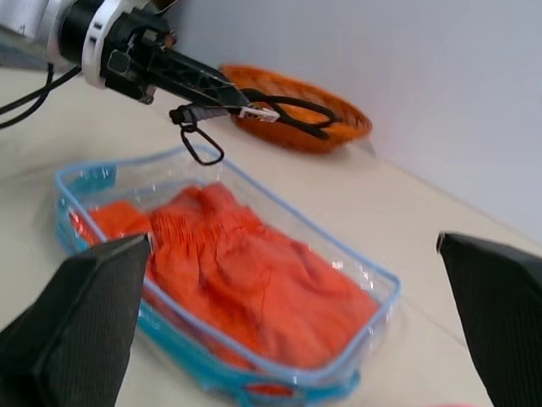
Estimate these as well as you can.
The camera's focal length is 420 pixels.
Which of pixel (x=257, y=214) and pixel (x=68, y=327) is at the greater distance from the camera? pixel (x=257, y=214)
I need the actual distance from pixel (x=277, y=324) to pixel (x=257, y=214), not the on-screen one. 18.1 cm
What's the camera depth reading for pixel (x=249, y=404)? 22.9 cm
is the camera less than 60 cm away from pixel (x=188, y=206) yes
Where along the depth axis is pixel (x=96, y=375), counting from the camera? 6.8 cm
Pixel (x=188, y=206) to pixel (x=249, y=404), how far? 18.7 cm
